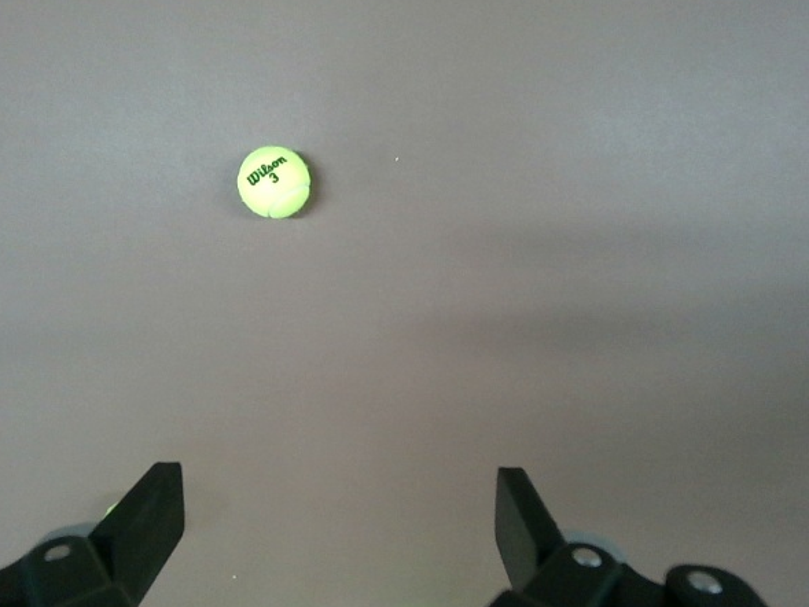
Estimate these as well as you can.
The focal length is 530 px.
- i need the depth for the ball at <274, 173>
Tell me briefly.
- The depth is 49.0cm.
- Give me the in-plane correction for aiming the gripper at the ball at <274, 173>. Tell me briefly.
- Shift 8.2cm to the left and 14.5cm up.
